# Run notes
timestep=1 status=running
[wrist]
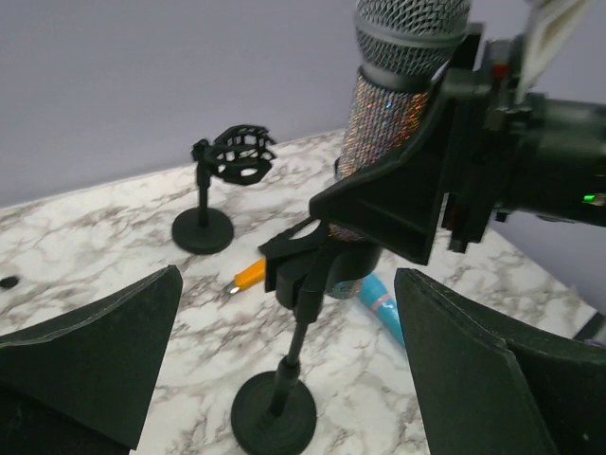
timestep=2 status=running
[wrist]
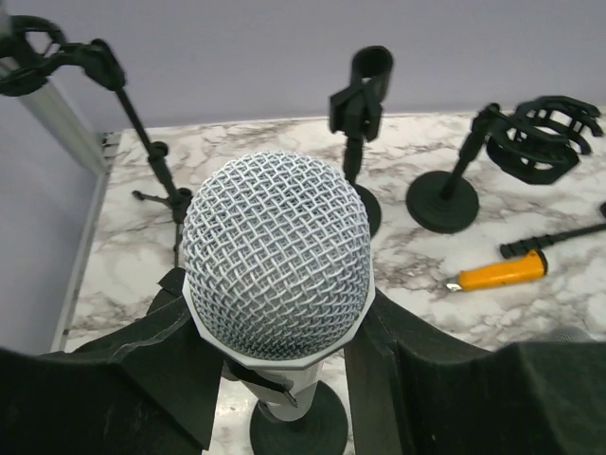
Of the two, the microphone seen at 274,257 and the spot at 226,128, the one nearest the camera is the microphone seen at 274,257.
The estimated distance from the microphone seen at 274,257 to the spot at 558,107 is 42.0cm.
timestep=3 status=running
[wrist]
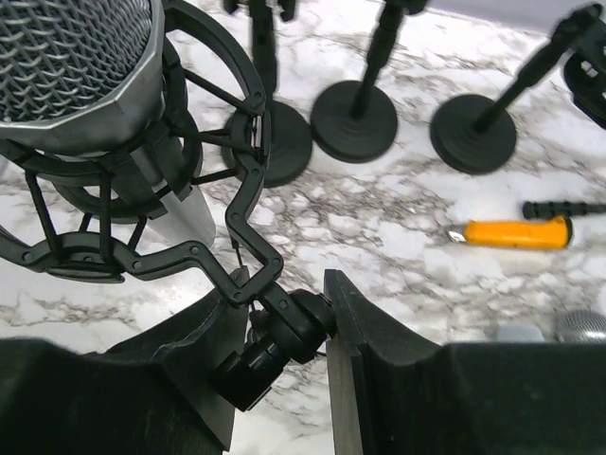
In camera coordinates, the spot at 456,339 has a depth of 39.6cm.
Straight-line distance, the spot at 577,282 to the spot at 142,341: 49.5cm.
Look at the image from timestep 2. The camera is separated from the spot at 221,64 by 57.5cm.
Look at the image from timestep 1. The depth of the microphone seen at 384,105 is 18.6cm.
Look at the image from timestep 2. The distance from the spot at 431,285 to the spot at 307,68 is 38.4cm.
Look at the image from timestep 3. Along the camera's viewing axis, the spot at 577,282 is 42.6cm out.
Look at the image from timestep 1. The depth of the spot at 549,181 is 16.6cm.
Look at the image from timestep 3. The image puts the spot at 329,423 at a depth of 36.3cm.
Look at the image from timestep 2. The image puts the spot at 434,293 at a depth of 50.2cm.
